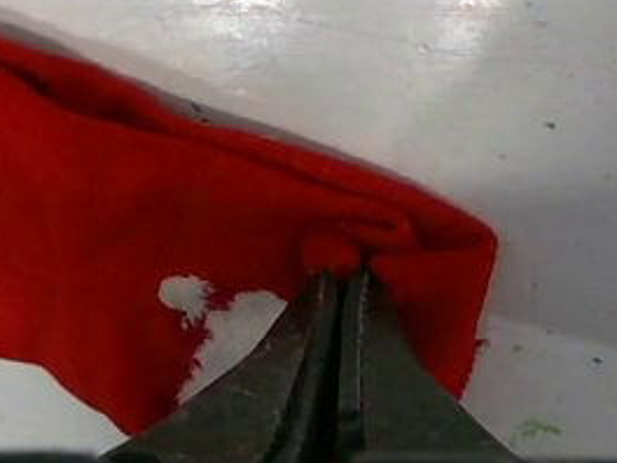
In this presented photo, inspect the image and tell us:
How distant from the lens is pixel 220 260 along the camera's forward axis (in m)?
0.167

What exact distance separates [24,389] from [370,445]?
0.161 m

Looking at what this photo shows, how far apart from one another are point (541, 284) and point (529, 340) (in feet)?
0.040

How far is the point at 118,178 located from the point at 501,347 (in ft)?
0.237

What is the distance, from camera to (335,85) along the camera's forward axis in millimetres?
139

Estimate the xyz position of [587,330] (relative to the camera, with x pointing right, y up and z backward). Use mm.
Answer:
(44, -16, -144)

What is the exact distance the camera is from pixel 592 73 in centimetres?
12.0

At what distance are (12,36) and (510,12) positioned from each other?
8.9 cm

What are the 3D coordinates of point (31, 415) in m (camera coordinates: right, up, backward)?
(-0.066, -0.044, -0.229)

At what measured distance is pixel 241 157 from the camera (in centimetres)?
15.1

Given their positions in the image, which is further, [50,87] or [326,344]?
[50,87]

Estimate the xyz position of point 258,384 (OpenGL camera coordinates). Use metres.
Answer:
(-0.005, -0.016, -0.099)

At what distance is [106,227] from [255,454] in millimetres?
100

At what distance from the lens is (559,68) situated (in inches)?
4.81

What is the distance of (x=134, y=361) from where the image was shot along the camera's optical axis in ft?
0.621

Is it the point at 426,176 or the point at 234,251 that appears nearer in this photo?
the point at 426,176

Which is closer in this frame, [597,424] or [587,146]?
[587,146]

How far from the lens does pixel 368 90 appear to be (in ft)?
0.450

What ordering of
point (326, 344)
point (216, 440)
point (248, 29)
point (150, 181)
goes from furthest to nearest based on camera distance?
point (150, 181) → point (248, 29) → point (326, 344) → point (216, 440)

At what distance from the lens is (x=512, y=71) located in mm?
125

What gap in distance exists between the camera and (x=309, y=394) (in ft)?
0.321

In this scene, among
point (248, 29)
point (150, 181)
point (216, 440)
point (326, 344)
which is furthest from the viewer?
point (150, 181)

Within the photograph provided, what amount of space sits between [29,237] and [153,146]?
0.042 metres
